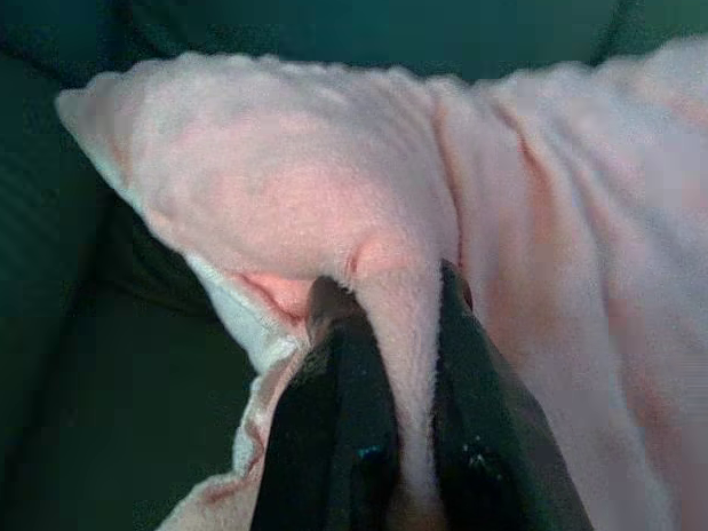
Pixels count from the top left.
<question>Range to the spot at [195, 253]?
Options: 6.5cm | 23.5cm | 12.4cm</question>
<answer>12.4cm</answer>
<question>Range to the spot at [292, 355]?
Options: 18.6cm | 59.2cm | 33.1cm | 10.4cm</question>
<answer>10.4cm</answer>
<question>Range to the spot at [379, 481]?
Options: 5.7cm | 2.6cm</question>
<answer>5.7cm</answer>
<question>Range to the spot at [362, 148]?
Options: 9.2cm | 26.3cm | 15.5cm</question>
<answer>9.2cm</answer>
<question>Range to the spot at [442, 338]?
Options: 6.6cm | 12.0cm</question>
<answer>6.6cm</answer>
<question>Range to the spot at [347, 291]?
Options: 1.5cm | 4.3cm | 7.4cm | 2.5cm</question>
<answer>7.4cm</answer>
